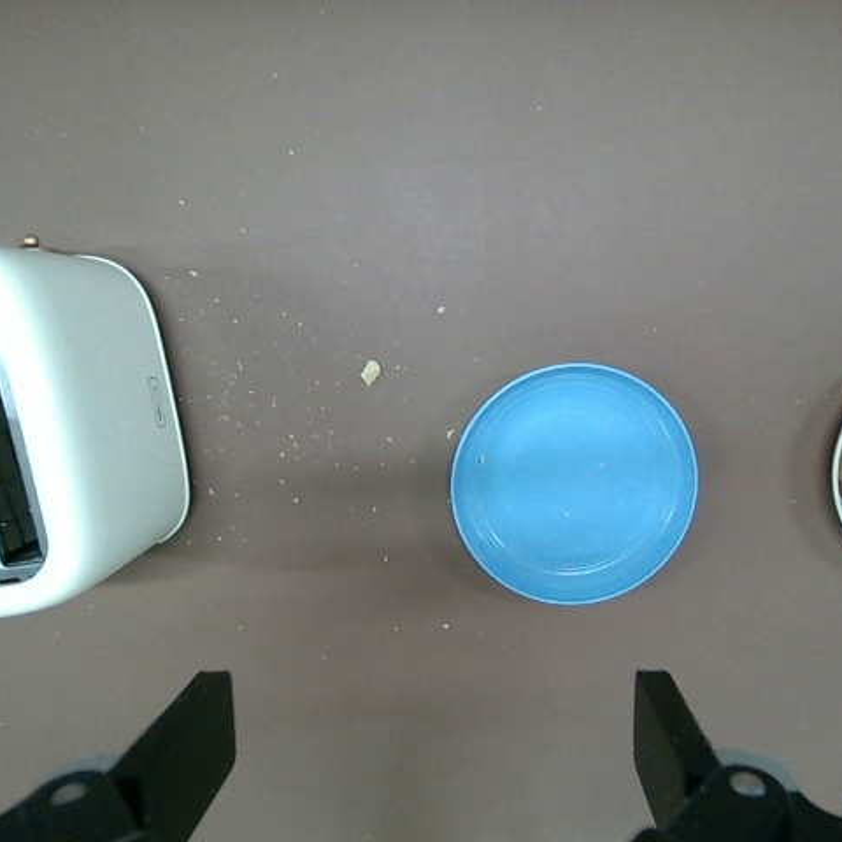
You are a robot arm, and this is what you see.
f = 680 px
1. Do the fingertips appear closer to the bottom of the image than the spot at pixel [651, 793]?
no
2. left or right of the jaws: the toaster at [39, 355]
left
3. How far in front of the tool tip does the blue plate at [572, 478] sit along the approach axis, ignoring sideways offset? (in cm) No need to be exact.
40
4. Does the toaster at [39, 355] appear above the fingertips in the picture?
yes
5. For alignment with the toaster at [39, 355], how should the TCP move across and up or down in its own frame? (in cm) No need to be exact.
left 24, up 8
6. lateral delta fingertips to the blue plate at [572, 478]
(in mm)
right 87
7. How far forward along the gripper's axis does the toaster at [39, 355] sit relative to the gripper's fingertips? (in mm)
230
